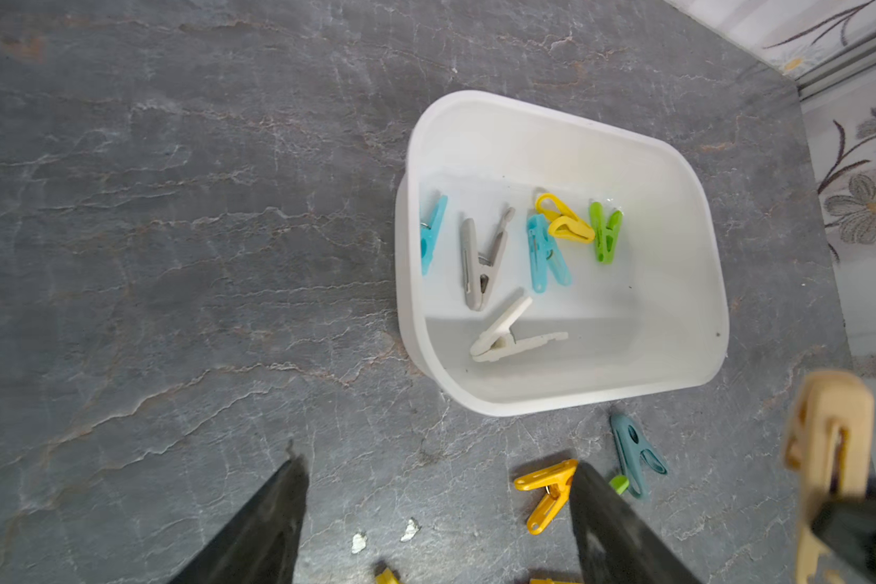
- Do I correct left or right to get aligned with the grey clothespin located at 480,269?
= right
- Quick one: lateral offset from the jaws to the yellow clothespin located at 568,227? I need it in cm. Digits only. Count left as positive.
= -10.1
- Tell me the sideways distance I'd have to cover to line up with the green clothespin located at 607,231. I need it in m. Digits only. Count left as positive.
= -0.145
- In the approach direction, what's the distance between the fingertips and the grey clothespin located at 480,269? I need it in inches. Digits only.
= 5.9
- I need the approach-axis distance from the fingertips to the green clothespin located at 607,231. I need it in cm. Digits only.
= 21.9
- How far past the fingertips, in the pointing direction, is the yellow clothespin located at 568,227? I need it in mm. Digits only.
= 190
